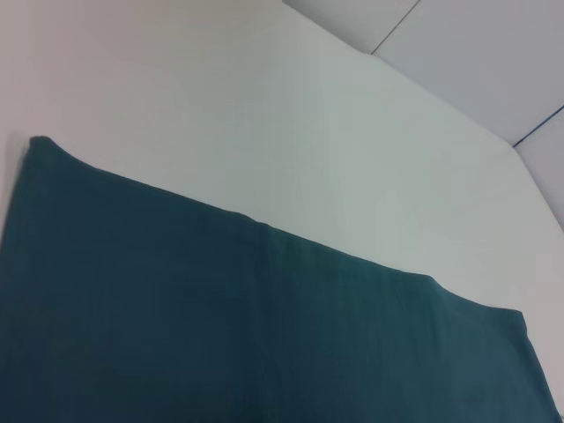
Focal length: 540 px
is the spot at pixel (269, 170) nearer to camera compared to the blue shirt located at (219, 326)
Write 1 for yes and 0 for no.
0
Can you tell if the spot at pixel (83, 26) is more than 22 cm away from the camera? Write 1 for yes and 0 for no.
1
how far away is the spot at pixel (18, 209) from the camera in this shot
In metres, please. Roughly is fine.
About 0.31 m
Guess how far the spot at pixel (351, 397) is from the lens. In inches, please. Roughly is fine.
About 15 in
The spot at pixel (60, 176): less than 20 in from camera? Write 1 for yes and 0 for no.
1
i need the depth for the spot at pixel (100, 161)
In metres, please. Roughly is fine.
About 0.37 m
